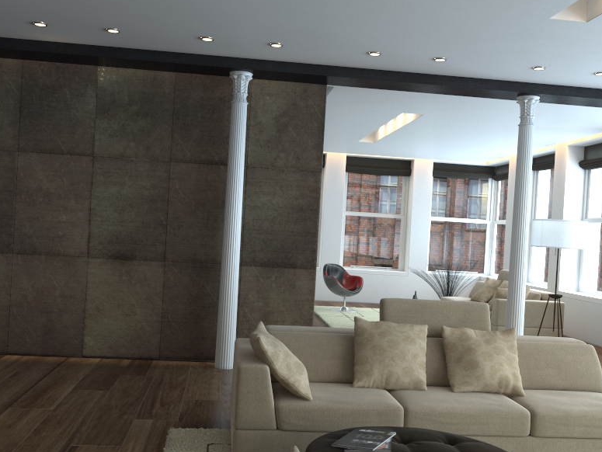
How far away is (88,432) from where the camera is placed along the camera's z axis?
4.44 meters

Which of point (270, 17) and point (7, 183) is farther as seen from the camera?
point (7, 183)

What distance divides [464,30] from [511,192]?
8196mm

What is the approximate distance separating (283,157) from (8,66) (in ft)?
9.27

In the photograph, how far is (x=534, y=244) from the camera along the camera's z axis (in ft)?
30.1

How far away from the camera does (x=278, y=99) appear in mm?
7054

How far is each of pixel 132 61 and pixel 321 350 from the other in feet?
11.6

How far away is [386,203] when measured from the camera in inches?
570

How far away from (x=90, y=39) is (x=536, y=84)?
4.31 meters

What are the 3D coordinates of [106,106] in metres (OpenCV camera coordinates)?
(-1.93, -1.19, 6.87)

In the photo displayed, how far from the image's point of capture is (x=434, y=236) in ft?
47.7

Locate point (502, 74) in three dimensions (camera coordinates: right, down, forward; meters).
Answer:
(1.94, -1.45, 6.65)

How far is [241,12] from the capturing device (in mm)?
5197

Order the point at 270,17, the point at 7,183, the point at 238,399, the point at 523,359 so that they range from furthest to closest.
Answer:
the point at 7,183, the point at 270,17, the point at 523,359, the point at 238,399

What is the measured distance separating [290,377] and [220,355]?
9.05 ft

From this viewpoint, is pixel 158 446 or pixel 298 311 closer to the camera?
pixel 158 446

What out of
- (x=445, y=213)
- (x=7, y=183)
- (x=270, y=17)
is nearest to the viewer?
(x=270, y=17)

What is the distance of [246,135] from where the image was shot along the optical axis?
702 cm

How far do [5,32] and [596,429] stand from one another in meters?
5.70

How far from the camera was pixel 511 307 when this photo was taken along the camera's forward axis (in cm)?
704

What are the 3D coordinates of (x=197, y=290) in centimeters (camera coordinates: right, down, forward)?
(-104, 66, 696)

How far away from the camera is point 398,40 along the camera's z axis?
571cm

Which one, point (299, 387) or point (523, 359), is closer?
point (299, 387)
